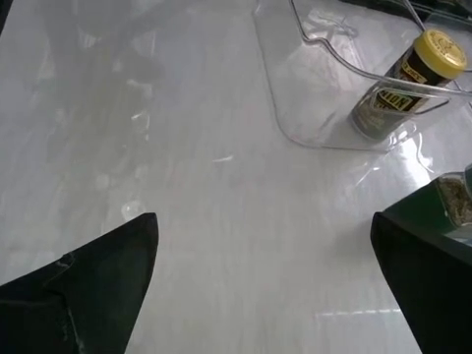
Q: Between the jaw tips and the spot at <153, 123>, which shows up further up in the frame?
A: The spot at <153, 123>
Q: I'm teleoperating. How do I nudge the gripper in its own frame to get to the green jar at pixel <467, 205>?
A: 14.7 cm to the right; 4.0 cm down; 10.4 cm forward
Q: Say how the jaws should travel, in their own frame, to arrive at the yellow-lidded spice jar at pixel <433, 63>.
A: 15.1 cm to the right; 5.1 cm up; 18.9 cm forward
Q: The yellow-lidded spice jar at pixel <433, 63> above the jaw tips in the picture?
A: Yes
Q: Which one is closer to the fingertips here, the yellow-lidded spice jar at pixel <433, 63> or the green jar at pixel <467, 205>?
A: The green jar
